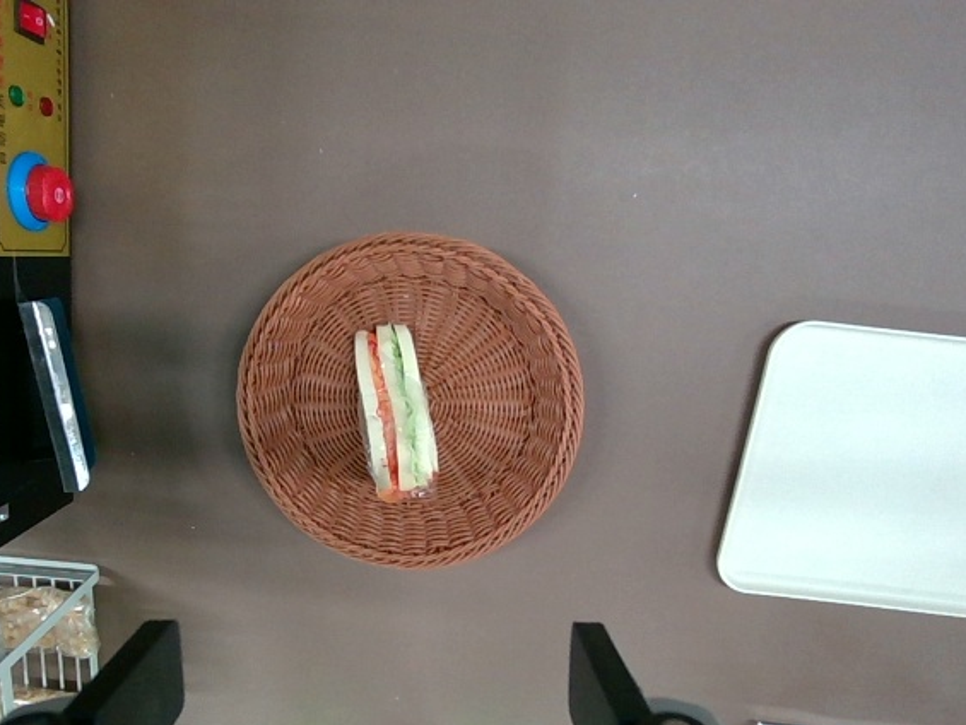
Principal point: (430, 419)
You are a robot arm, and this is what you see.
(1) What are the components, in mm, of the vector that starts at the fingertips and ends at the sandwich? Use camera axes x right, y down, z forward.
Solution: [-11, -32, 350]
